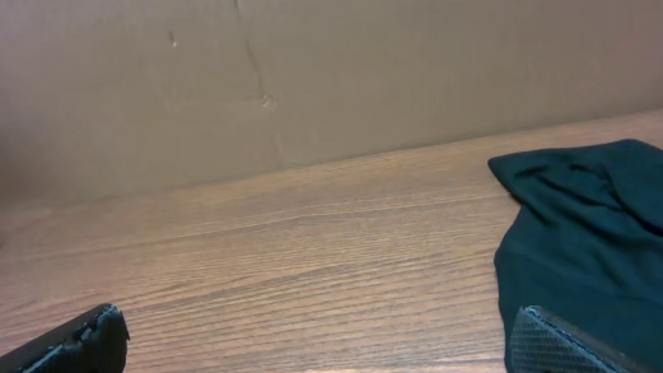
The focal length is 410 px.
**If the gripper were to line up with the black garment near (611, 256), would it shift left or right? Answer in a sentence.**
The side of the gripper that the black garment near (611, 256) is on is the right.

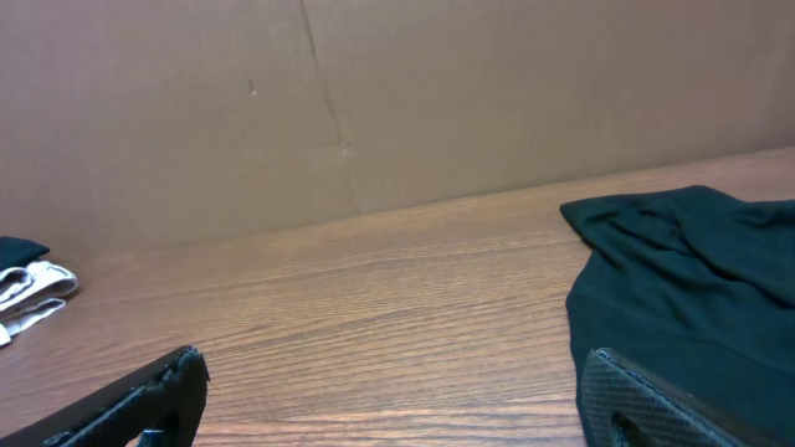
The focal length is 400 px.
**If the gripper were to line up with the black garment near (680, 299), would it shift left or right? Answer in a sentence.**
The side of the gripper that the black garment near (680, 299) is on is the right.

